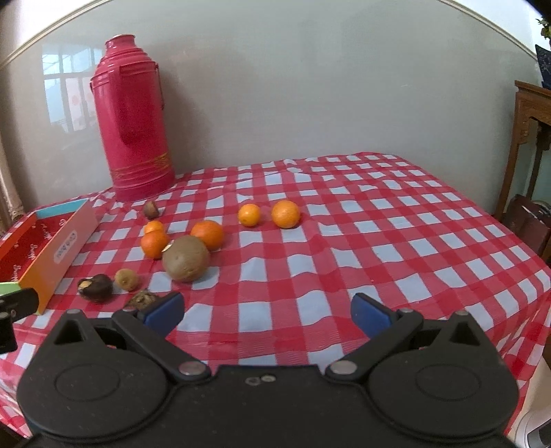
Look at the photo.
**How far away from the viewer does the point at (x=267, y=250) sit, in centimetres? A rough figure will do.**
31 cm from the camera.

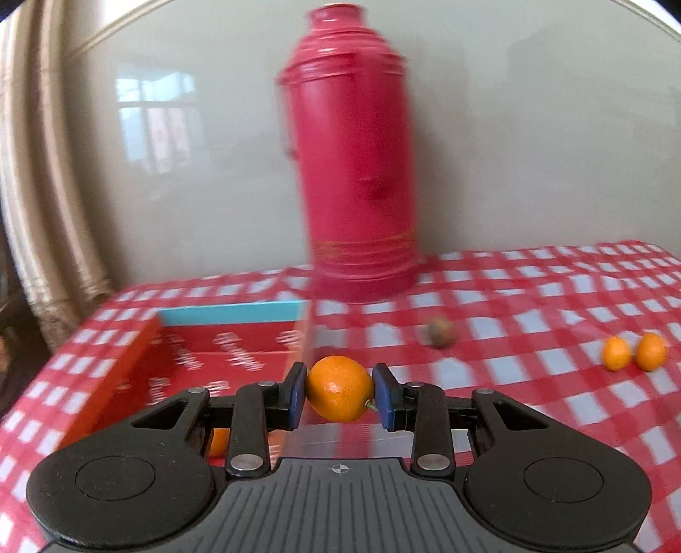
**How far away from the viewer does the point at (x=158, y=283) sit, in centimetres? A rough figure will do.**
52 cm from the camera.

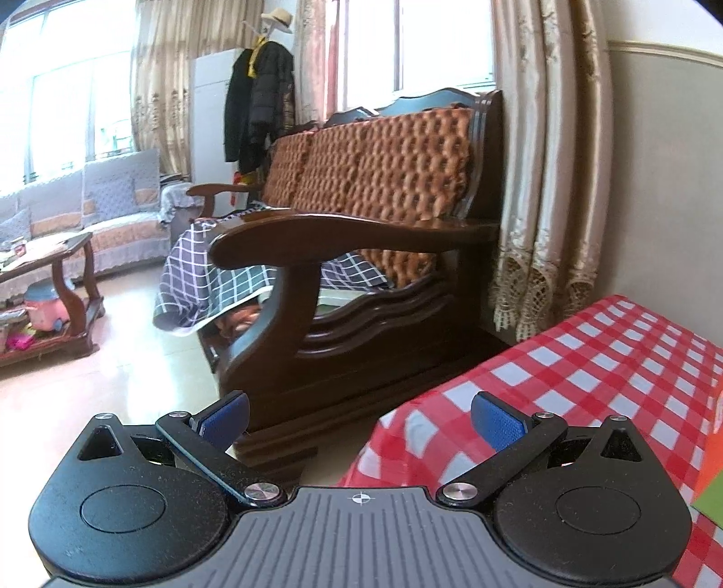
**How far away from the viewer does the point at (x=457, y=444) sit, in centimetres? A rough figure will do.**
23 cm from the camera.

